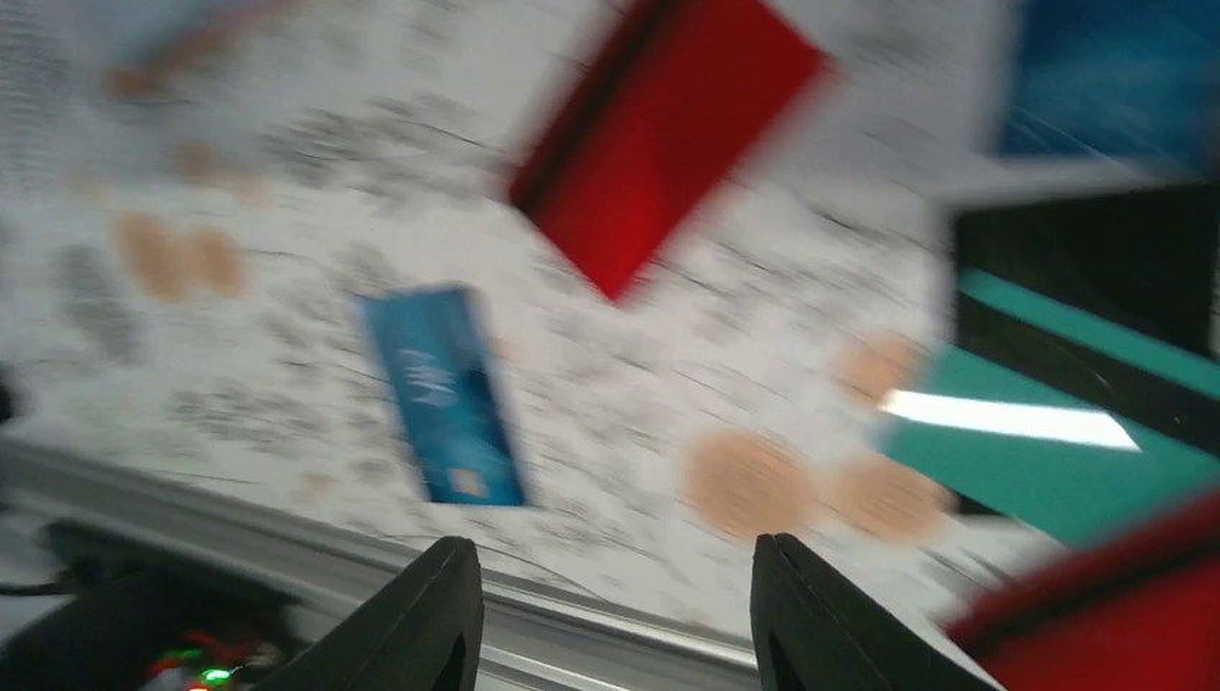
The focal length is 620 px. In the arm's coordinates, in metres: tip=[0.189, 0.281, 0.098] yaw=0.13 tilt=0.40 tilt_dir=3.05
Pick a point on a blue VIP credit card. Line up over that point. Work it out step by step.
Blue VIP credit card: at (429, 341)
Where the gripper would land: (751, 364)
Offset right in the picture ≈ -0.112 m
Offset up in the picture ≈ -0.006 m, after correcting for the viewing angle (in raw pixels, the point is above the landing spot)
Picture right, in the arm's axes = (cos(yaw), sin(yaw)) = (cos(0.13), sin(0.13)) = (0.992, 0.130)
Picture up, in the arm's axes = (-sin(yaw), cos(yaw)) = (-0.130, 0.992)
Move = offset right * picture right + offset up * picture up = -0.112 * (0.992, 0.130) + (-0.006) * (-0.130, 0.992) = (-0.110, -0.021) m
New position = tip + move = (0.189, 0.281) + (-0.110, -0.021) = (0.079, 0.260) m
Length of the move = sqrt((-0.110)^2 + (-0.021)^2) = 0.112 m
Lined up before the move (within 0.02 m)? 0.112 >= 0.02, so no
